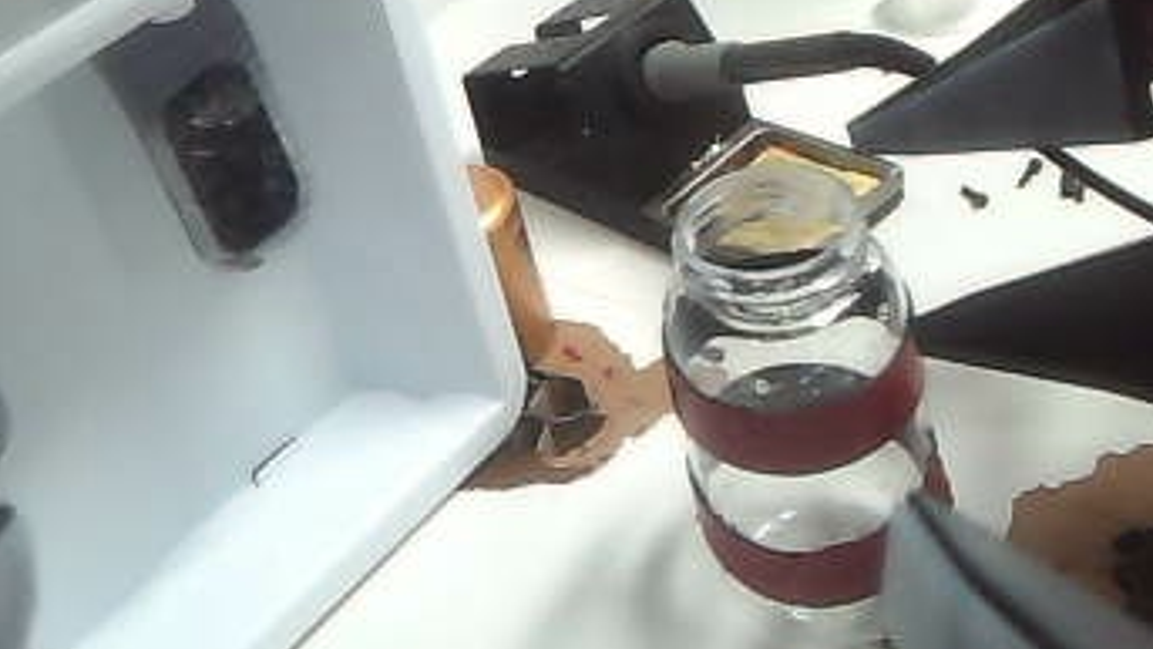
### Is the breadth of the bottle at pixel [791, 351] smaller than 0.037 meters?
no

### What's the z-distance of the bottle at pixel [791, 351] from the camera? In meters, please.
0.36

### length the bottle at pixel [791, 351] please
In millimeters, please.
130

